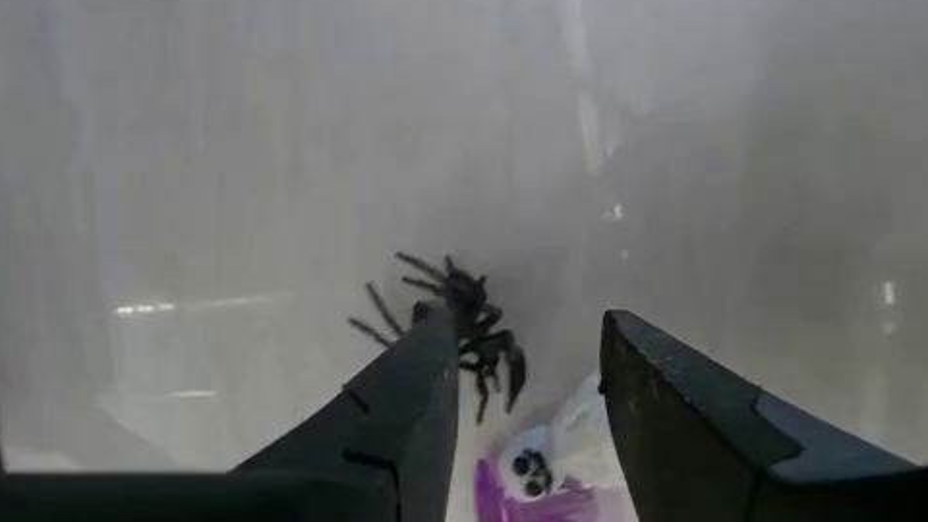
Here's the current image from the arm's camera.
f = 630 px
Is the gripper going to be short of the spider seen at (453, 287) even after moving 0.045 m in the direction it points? No
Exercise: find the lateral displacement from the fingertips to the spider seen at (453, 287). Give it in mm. Left 17 mm
